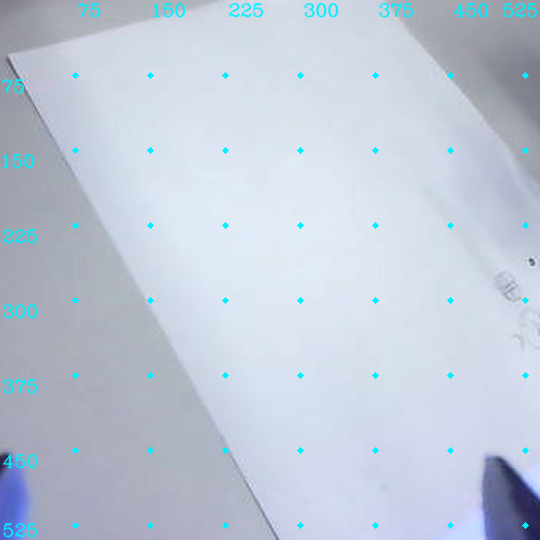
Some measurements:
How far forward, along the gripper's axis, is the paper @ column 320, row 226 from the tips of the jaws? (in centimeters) About 21.5 centimetres
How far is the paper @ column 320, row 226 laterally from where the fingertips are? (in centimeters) Right by 0.8 centimetres
